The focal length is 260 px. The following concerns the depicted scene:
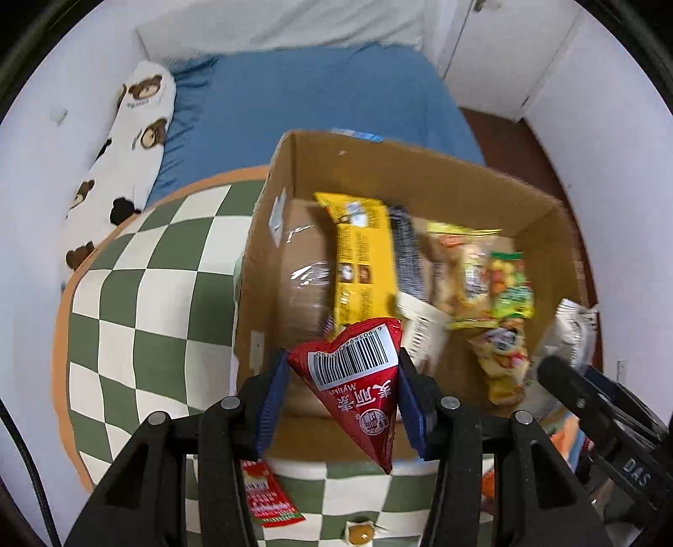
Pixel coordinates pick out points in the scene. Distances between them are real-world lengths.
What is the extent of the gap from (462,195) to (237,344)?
0.258 metres

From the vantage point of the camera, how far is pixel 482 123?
4.587ft

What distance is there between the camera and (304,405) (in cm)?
23.6

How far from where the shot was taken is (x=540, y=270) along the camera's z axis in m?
0.260

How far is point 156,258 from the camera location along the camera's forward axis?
0.261 metres

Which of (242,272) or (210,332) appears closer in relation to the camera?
(242,272)

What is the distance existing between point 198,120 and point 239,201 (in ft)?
2.639

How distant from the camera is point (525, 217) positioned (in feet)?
0.858

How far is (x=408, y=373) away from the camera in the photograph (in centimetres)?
9.5

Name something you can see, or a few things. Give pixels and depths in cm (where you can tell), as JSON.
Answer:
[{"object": "small jelly cup", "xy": [360, 532]}, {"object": "open cardboard box", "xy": [269, 236], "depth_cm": 21.2}, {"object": "red sachet", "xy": [269, 499], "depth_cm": 21.6}, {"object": "red triangular snack packet", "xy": [358, 381], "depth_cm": 10.6}, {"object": "blue bed", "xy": [316, 101], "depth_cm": 77.6}, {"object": "yellow pack", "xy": [364, 261], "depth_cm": 23.3}]

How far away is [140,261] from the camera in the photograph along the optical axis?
261mm

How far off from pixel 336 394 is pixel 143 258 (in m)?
0.302

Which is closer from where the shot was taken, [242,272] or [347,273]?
[242,272]

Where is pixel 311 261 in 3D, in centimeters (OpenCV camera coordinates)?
(-2.6, -2.2, 27.3)

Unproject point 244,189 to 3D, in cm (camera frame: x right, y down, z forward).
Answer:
(-12.2, -12.3, 31.2)

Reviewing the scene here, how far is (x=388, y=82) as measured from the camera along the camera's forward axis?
2.644 ft

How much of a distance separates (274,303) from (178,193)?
287 millimetres

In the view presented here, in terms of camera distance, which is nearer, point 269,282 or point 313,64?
point 269,282
